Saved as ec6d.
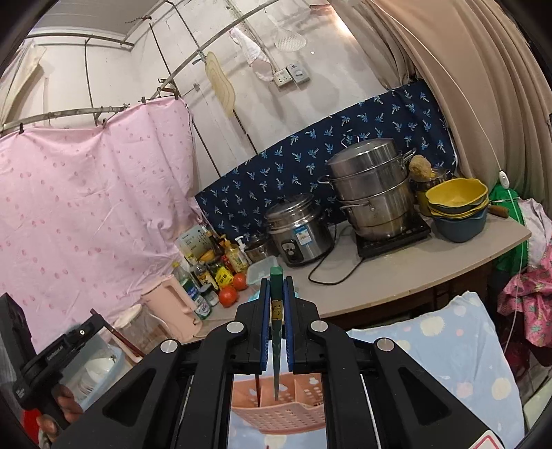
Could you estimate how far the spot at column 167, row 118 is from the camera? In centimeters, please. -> 100.9 centimetres
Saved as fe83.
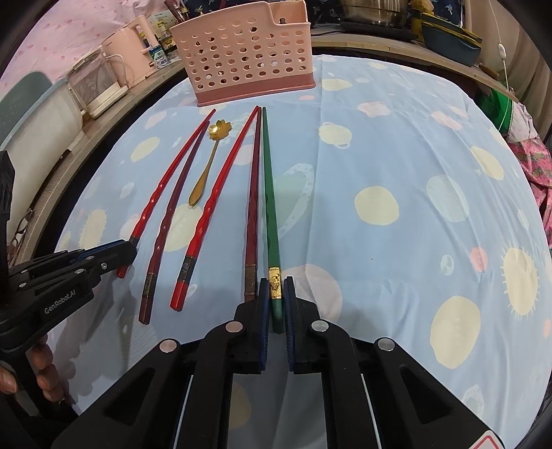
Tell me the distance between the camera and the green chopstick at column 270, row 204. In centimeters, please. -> 15.5 centimetres
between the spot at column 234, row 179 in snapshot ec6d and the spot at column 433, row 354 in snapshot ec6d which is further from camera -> The spot at column 234, row 179 in snapshot ec6d
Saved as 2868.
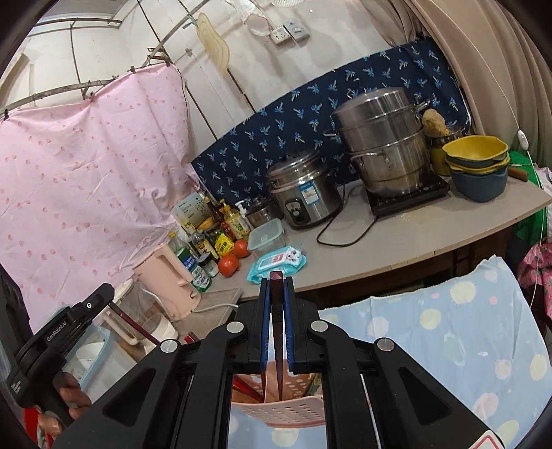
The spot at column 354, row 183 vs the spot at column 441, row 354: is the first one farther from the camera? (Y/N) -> Y
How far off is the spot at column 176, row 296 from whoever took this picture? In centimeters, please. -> 62.5 centimetres
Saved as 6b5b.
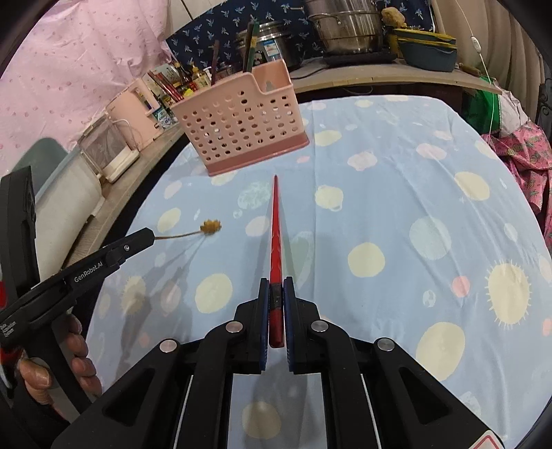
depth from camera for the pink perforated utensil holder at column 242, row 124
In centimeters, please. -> 28.6 centimetres
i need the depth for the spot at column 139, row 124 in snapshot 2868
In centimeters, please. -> 79.8 centimetres
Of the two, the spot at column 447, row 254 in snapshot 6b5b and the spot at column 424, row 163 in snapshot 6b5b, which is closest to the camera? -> The spot at column 447, row 254 in snapshot 6b5b
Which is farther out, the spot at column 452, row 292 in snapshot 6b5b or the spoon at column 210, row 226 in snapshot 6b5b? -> The spoon at column 210, row 226 in snapshot 6b5b
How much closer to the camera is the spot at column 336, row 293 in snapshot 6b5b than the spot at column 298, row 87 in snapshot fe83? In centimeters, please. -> 8.6 centimetres
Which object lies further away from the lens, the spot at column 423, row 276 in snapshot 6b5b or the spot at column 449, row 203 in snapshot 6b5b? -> The spot at column 449, row 203 in snapshot 6b5b
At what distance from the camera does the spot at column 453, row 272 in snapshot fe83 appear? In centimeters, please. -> 10.6 centimetres
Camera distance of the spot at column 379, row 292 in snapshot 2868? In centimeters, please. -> 52.2 centimetres
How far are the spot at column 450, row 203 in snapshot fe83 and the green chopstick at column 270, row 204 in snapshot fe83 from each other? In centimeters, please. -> 14.7 centimetres
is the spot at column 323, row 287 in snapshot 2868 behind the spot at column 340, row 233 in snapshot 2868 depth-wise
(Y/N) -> N
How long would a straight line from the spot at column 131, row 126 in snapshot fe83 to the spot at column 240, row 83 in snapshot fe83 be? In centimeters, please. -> 24.3 centimetres
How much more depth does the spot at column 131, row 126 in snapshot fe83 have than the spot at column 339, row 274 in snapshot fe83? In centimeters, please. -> 18.7 centimetres
